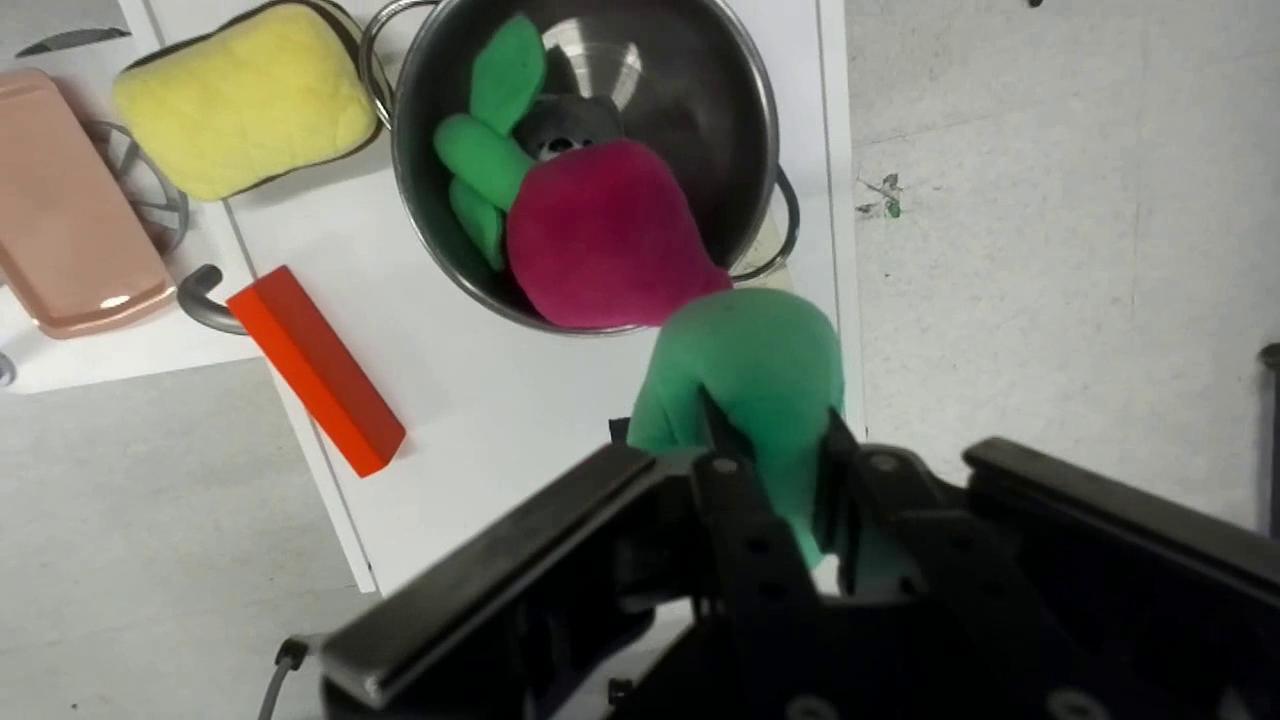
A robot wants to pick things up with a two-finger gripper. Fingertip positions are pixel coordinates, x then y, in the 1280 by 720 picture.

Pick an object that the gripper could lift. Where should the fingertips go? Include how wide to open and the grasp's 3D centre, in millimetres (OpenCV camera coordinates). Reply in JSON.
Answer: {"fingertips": [[298, 411], [405, 364]], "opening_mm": 56, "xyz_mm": [-124, 12, 318]}

